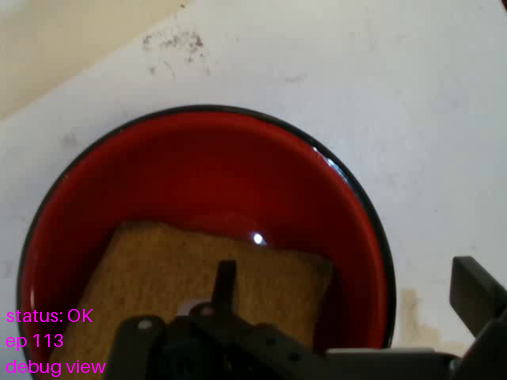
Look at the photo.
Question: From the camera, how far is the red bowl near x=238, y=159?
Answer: 22.7 cm.

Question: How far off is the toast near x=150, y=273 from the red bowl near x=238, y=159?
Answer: 6.6 cm.

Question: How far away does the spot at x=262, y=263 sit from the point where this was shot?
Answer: 22.1 cm.

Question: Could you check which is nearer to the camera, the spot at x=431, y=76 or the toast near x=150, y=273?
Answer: The toast near x=150, y=273.

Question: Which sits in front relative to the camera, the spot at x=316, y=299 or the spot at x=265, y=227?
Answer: The spot at x=316, y=299.

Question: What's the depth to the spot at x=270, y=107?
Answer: 26.2 cm.

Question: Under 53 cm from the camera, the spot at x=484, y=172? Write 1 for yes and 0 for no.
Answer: 1

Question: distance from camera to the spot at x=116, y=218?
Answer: 22.8 cm.

